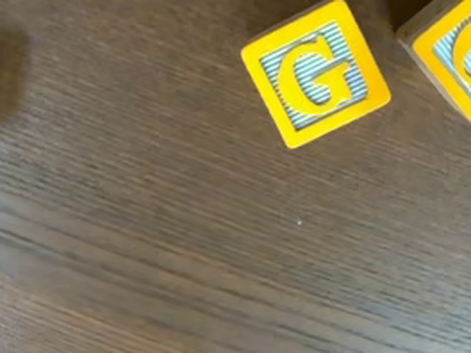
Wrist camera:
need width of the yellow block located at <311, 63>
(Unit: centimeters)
From the image, the width of the yellow block located at <311, 63> is estimated at 3.0 centimeters.
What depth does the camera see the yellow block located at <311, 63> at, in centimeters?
Seen from the camera, the yellow block located at <311, 63> lies at a depth of 15.1 centimeters.
